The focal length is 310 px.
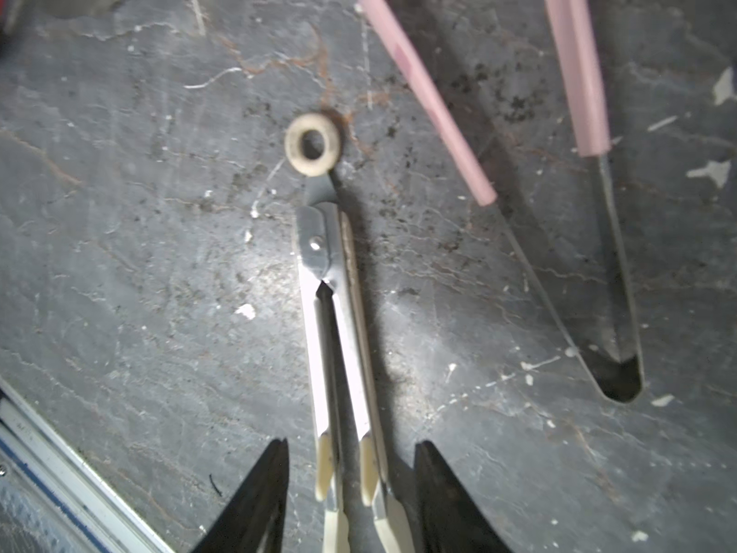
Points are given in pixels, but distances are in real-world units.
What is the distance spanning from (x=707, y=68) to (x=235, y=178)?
0.182m

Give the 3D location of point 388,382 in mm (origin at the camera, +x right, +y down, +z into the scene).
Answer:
(10, 49, 155)

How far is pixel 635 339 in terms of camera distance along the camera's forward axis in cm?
12.5

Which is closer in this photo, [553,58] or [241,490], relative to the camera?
[241,490]

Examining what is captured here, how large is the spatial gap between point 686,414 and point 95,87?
0.310m

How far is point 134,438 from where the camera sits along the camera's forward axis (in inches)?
8.39

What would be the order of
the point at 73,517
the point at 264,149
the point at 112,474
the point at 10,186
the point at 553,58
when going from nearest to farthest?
the point at 553,58, the point at 264,149, the point at 10,186, the point at 112,474, the point at 73,517

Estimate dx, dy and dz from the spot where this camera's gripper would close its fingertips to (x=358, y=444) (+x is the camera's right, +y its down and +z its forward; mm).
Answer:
(-2, 34, 71)

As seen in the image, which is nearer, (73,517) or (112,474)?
(112,474)

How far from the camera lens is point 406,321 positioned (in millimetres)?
146

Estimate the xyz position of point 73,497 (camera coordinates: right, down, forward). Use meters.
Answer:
(-0.248, 0.174, 0.249)

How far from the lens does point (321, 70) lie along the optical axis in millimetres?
132

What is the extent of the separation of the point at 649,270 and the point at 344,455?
15.8cm

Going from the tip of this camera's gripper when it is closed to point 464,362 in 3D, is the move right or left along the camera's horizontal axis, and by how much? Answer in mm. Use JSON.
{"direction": "right", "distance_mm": 47}

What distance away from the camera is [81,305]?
19.8 cm

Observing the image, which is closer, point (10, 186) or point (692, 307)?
point (692, 307)

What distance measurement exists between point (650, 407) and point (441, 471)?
107 millimetres

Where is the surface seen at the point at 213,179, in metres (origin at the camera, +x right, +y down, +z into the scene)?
(-0.079, -0.046, 0.155)

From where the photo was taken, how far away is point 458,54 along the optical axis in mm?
119

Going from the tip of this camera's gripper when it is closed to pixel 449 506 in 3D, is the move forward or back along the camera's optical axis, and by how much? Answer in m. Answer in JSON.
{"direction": "back", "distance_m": 0.028}

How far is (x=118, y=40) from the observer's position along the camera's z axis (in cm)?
15.2

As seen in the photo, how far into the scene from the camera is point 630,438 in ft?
0.436

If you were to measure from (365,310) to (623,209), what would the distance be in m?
0.107

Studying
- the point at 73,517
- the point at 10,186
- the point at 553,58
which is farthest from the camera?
the point at 73,517

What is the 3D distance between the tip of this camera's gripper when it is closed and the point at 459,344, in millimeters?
68

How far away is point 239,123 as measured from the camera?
14.6cm

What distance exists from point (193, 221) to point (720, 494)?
260mm
